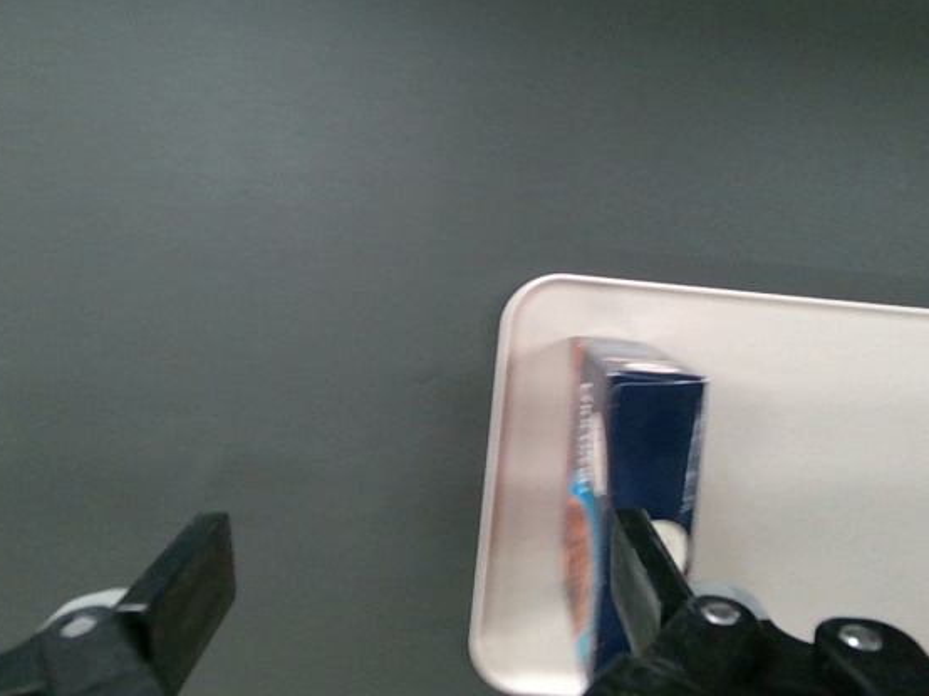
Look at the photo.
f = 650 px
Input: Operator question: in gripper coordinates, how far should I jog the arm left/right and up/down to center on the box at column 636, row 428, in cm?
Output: 8.7 to the right, then 2.1 down
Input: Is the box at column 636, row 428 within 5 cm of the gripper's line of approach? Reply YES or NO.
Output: NO
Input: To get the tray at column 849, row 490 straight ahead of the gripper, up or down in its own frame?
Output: down
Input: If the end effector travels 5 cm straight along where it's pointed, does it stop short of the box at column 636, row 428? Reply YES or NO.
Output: YES
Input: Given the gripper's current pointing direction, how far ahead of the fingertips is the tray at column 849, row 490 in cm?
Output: 22.7
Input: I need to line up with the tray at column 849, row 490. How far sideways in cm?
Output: 25.5 to the right
